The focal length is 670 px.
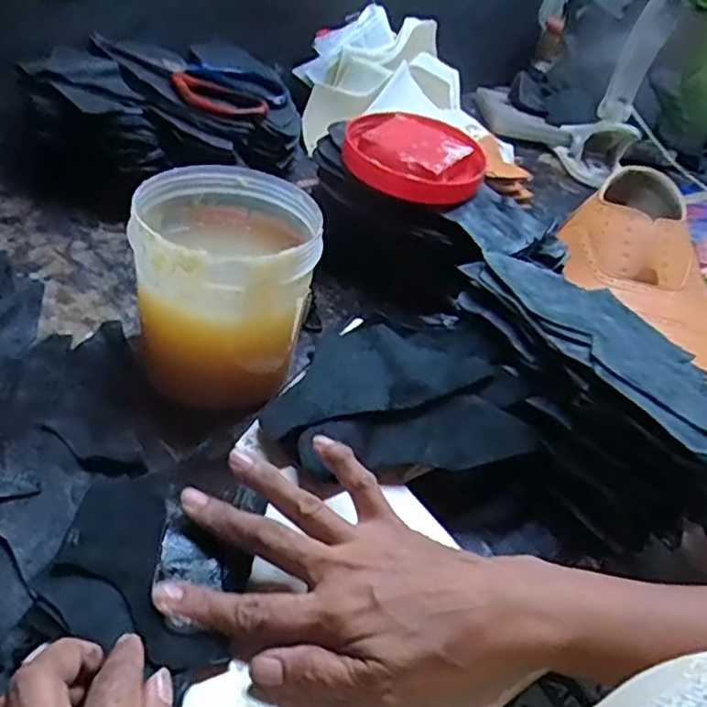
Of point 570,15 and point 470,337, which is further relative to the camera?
point 570,15

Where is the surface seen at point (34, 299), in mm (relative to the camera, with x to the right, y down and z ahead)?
(-247, -42, 518)

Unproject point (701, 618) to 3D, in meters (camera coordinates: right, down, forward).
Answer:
(0.165, 0.126, 0.319)

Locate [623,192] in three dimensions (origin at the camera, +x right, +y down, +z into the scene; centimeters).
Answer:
(29.8, -17.8, 74.1)

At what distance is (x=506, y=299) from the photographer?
447 millimetres

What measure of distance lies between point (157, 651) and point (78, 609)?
0.043 m

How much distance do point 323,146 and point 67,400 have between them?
307 millimetres

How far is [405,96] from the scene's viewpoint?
0.853 meters

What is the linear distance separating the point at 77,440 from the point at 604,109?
2.676ft

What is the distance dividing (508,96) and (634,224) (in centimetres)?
46.8

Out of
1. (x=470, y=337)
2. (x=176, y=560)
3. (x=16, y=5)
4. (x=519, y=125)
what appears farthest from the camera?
(x=519, y=125)

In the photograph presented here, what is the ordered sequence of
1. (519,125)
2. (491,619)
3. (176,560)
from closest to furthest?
(491,619), (176,560), (519,125)

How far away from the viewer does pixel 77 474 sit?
1.300 ft

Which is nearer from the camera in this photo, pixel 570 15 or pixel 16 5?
pixel 16 5

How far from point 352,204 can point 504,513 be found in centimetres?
27.8

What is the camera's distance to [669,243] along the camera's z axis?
2.159ft

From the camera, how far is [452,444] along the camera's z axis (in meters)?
0.416

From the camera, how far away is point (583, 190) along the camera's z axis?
90.1cm

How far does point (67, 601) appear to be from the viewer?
313 mm

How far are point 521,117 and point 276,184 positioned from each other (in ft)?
2.294

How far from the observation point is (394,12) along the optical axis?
0.894 m

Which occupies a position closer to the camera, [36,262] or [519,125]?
[36,262]

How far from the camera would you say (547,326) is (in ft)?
1.397
